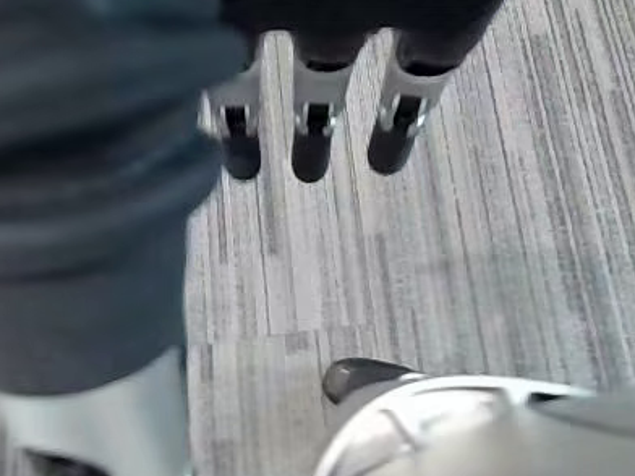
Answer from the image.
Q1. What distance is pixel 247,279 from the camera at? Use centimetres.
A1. 63.0

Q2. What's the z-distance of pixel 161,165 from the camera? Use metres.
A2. 0.062

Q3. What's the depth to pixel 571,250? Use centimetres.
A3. 57.5

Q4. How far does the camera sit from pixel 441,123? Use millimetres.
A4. 645

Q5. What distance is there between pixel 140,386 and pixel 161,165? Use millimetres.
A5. 30

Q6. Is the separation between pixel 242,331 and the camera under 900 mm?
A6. yes

